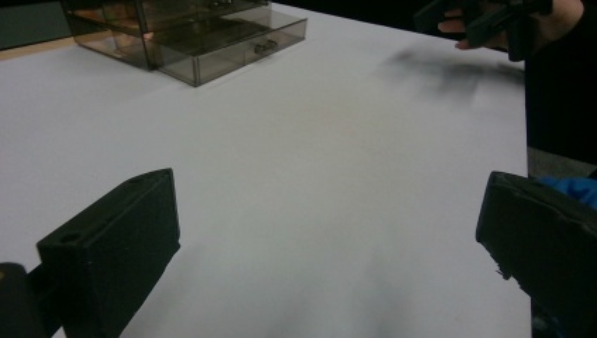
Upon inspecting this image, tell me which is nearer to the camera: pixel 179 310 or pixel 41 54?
pixel 179 310

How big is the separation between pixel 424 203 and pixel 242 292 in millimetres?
131

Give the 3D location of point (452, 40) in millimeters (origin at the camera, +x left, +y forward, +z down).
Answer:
(-268, 528, -225)

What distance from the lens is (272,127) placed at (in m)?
0.26

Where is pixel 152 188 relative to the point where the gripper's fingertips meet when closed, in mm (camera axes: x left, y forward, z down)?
(48, -34, -3)

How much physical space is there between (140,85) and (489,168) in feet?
1.08

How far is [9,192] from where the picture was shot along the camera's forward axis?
0.18m

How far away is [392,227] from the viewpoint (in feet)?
0.61

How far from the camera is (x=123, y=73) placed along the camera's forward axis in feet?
1.07

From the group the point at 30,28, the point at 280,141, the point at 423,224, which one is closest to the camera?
the point at 423,224

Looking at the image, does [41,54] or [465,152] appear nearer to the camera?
[465,152]

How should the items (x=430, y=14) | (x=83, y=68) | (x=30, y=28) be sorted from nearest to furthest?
1. (x=83, y=68)
2. (x=430, y=14)
3. (x=30, y=28)

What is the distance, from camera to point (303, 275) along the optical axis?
15.6 centimetres

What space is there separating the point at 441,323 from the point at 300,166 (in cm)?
12.9

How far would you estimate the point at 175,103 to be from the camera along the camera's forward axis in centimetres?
28.4

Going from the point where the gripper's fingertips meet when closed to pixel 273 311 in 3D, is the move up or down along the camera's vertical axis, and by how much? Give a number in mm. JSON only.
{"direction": "down", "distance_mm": 58}

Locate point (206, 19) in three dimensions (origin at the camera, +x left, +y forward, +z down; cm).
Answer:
(11.2, 36.8, -18.2)

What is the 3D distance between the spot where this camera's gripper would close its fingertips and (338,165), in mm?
118

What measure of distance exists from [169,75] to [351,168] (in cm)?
22.9

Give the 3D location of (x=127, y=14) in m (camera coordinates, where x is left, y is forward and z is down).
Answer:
(0.177, 0.313, -0.159)

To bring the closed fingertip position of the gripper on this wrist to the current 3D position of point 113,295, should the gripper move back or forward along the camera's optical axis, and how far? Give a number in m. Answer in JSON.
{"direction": "back", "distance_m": 0.048}

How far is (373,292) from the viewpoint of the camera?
151mm

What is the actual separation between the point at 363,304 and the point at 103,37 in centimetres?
38.7

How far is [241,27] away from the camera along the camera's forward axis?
1.455 ft

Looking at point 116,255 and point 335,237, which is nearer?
point 116,255

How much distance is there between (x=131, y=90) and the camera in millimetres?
297

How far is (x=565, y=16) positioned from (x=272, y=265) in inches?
16.51
